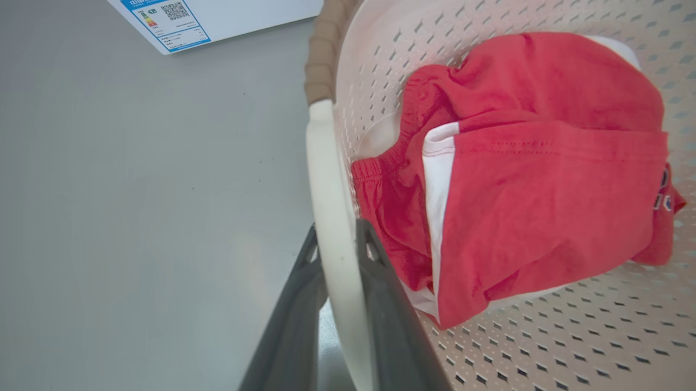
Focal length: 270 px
Depth reading at point (497, 273) (cm)? Number only.
Answer:
15.5
Depth reading at the red garment at (544, 179) (cm)? Number only.
Answer:
14.4
Depth reading at point (583, 247) (cm)? Number only.
Answer:
14.7
Depth reading at point (485, 112) (cm)? Number only.
Answer:
16.0
Depth reading at point (506, 59) (cm)? Number only.
Answer:
15.6
Depth reading at point (584, 157) (cm)? Number only.
Answer:
14.2
Roughly how far is point (485, 112) from the red garment at (544, 179) in the actual scene (cm)? Number only.
Answer:
5.1
Estimate depth: point (571, 217). (Unit: cm) Number only.
Answer:
14.7
